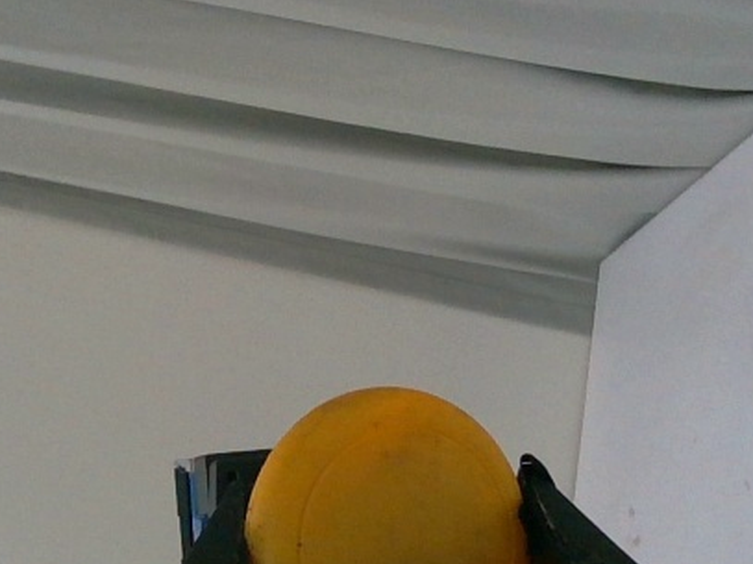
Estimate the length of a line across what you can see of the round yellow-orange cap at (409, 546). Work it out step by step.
True size: about 3.3 cm
Edges: (252, 560), (523, 536)
Apparent size = sqrt((523 - 252)^2 + (560 - 536)^2) = 272 px
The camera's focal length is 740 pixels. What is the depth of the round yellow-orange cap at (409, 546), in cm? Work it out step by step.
Depth = focal length * true size / apparent size = 740 * 3.3 / 272 = 9.0 cm
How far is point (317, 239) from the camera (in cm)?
87.7
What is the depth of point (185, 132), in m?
0.700
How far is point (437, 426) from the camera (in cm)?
9.1
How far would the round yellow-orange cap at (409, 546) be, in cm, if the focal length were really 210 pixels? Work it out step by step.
Depth = focal length * true size / apparent size = 210 * 3.3 / 272 = 2.5 cm
